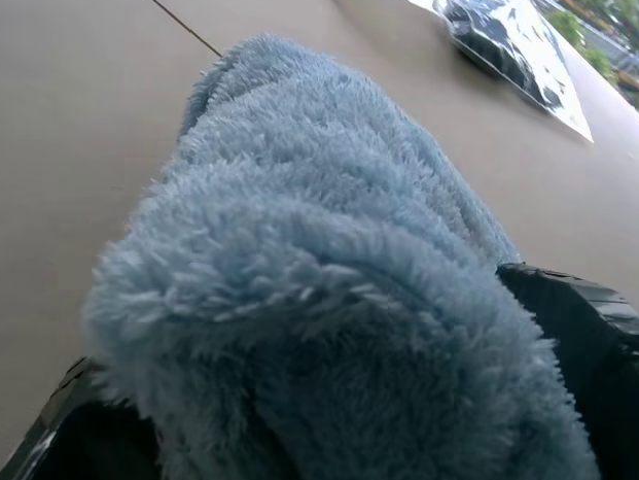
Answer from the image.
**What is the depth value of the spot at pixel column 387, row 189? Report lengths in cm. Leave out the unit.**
6.3

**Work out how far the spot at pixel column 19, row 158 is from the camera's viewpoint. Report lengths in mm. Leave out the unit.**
101

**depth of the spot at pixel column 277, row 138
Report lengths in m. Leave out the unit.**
0.068

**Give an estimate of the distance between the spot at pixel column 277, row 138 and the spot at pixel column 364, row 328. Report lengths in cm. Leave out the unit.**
3.5

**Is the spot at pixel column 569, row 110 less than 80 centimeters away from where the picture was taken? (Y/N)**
Y

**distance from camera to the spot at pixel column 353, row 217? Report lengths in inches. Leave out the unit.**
2.2

